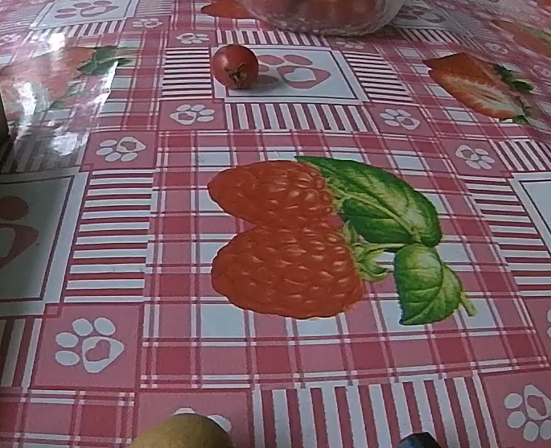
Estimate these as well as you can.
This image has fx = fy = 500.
[request] Kindly provide the distance between the surface at (x=93, y=423) and the surface at (x=487, y=382). Reply in plain English.
[reply] Just about 11.2 cm.
[request] 20 cm: is the surface at (x=487, y=382) farther than that from the camera? (Y/N)
[reply] N
[request] Is it the surface at (x=175, y=309) or the surface at (x=93, y=423) that's closer to the camera? Reply in plain English.
[reply] I'd say the surface at (x=93, y=423).
[request] The surface at (x=174, y=104) is how far from the camera? Reply in plain English.
[reply] The camera is 22.7 cm from the surface at (x=174, y=104).
[request] Identify the one closer to the camera: the surface at (x=139, y=182) or the surface at (x=424, y=383). Reply in plain English.
[reply] I'd say the surface at (x=424, y=383).
